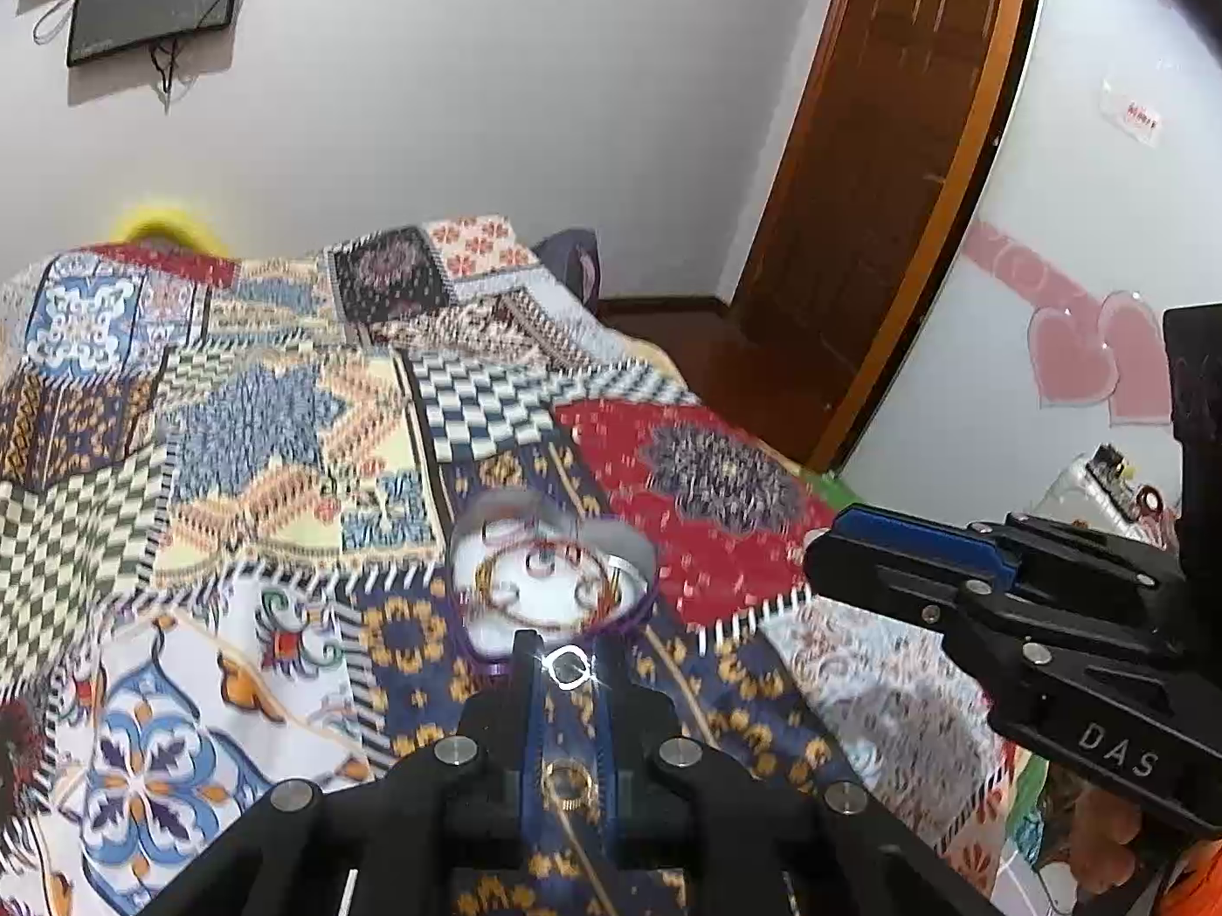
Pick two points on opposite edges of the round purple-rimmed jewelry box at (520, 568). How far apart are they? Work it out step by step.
Actual size ≈ 9.5 cm
Endpoints: (449, 586), (647, 539)
Size in the image = sqrt((647 - 449)^2 + (586 - 539)^2) = 204 px
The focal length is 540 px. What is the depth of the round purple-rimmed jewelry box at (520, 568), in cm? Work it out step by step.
Distance from the camera = focal length * actual size / size in the image = 540 * 9.5 / 204 = 25.1 cm
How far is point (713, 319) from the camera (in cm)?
213.5
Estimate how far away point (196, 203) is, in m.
0.880
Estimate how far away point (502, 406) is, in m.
0.371
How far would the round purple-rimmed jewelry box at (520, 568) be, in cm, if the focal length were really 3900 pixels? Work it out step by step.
Distance from the camera = focal length * actual size / size in the image = 3900 * 9.5 / 204 = 181.6 cm
